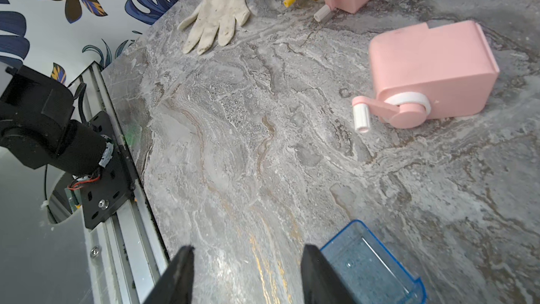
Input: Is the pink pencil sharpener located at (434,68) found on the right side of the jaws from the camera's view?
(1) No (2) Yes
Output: 2
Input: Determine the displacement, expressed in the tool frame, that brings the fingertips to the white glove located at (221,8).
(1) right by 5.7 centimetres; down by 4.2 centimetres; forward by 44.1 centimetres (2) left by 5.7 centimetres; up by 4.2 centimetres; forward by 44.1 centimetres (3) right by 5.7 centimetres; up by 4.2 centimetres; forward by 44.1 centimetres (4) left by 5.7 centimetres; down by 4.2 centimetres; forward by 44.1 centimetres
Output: 2
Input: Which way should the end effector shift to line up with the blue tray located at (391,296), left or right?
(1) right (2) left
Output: 1
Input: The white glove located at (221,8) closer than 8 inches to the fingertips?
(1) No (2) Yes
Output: 1
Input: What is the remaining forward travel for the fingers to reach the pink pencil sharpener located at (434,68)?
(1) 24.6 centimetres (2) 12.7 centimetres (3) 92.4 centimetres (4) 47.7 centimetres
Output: 2
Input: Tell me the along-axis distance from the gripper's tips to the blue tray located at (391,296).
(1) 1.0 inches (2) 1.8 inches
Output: 2
